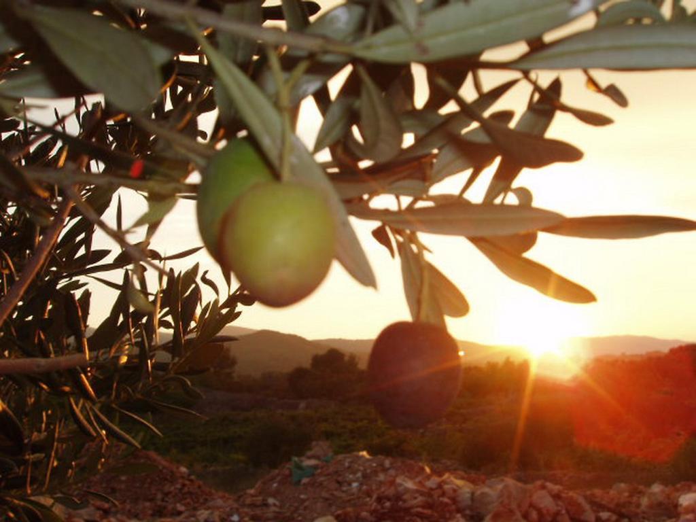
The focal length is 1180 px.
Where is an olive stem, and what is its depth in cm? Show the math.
Location: (283, 111)
Opposite edges: (272, 48), (289, 177)
Span in the image = √((289 − 272)² + (177 − 48)²) = 130 px
Physical span ≈ 2.3 cm
Depth = focal length × physical span / span in the image = 1180 × 2.3 / 130 = 20.9 cm
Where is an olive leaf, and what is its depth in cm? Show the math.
Location: (462, 218)
Opposite edges: (351, 213), (560, 220)
Span in the image = √((560 − 351)² + (220 − 213)²) = 209 px
Physical span ≈ 4.4 cm
Depth = focal length × physical span / span in the image = 1180 × 4.4 / 209 = 24.8 cm
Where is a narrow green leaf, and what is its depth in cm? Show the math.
Location: (298, 157)
Opposite edges: (196, 34), (376, 285)
Span in the image = √((376 − 196)² + (285 − 34)²) = 309 px
Physical span ≈ 5.6 cm
Depth = focal length × physical span / span in the image = 1180 × 5.6 / 309 = 21.4 cm
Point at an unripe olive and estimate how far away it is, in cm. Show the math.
Location: (278, 241)
Opposite edges: (273, 306), (283, 183)
Span in the image = √((283 − 273)² + (306 − 183)²) = 123 px
Physical span ≈ 2.1 cm
Depth = focal length × physical span / span in the image = 1180 × 2.1 / 123 = 20.1 cm
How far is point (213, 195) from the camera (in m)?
0.217
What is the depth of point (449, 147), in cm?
26.3
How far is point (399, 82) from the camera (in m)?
0.268
